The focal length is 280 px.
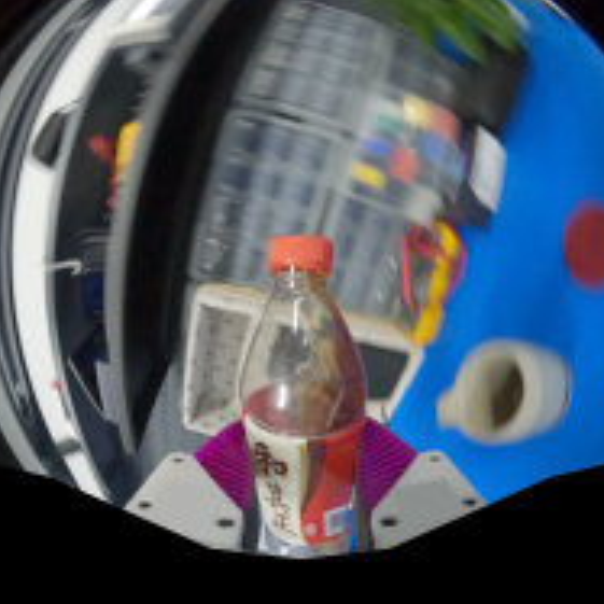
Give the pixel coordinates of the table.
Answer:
(570,347)

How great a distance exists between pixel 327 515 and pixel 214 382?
400 mm

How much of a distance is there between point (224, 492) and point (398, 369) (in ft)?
1.290

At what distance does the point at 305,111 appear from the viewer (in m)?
0.352

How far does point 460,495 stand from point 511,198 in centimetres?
35.9

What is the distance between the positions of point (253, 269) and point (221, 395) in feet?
0.786

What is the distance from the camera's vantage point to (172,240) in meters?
0.489

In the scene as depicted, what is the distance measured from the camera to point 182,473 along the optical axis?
7.9cm

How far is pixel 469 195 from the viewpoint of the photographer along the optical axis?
0.295 meters

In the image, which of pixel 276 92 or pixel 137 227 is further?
pixel 276 92

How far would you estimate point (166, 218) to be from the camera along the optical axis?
40.3 centimetres

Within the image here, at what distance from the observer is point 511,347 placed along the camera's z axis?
15.6 cm

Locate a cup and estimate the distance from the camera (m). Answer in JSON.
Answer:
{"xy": [495, 392], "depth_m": 0.200}

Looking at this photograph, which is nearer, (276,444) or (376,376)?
(276,444)

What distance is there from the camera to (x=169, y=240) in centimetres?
46.8

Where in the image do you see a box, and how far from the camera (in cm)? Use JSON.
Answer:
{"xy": [237, 350], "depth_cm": 45.5}

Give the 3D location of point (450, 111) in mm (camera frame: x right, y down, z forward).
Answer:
(226, -290, 306)

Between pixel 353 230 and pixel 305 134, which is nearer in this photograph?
pixel 305 134

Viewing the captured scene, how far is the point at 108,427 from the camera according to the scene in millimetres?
671

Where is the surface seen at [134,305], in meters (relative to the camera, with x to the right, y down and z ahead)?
(-0.232, 0.004, 0.341)
